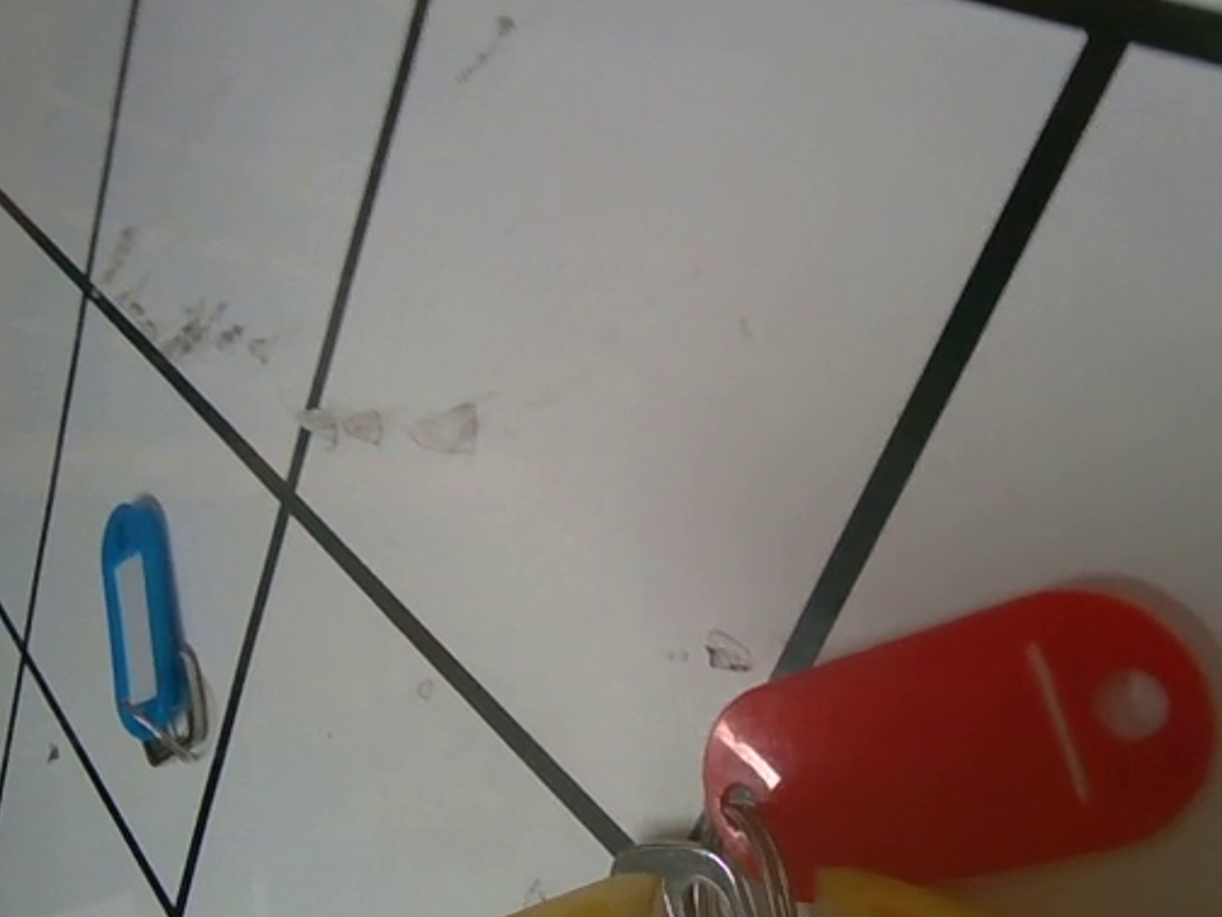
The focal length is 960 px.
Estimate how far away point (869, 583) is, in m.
0.096
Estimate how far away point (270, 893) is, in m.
0.173
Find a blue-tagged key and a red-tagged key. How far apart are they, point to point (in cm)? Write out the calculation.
Blue-tagged key: at (144, 617), depth ~ 19.3 cm
Red-tagged key: at (975, 750), depth ~ 8.8 cm
Offset across the image ~ 14.1 cm
Depth offset = 19.3 - 8.8 = 10.5 cm
Distance = sqrt(offset across the image**2 + depth offset**2) = sqrt(14.1**2 + 10.5**2) = 17.6 cm
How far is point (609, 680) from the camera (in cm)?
11.9
